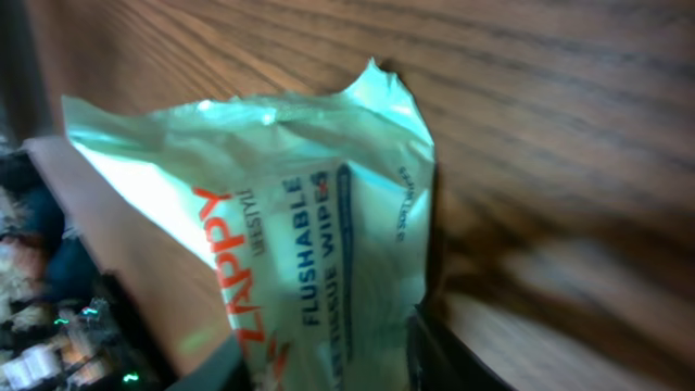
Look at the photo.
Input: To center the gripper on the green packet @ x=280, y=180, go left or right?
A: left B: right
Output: A: left
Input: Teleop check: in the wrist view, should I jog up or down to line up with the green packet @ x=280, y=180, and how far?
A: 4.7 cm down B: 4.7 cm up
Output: B: 4.7 cm up
